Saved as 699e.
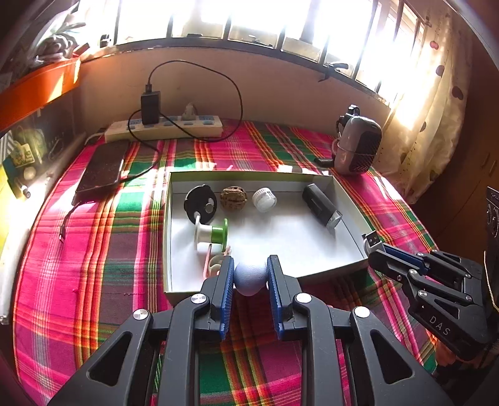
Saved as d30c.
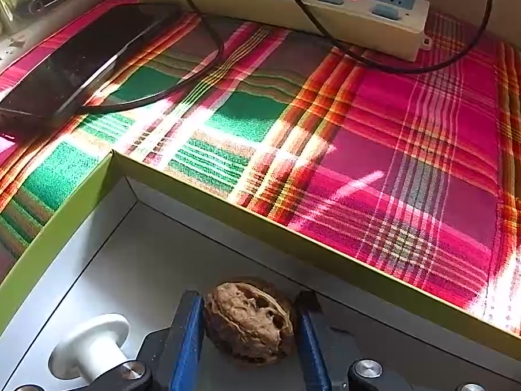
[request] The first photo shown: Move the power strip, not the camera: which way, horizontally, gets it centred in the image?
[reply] right
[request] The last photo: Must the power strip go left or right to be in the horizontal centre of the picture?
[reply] left
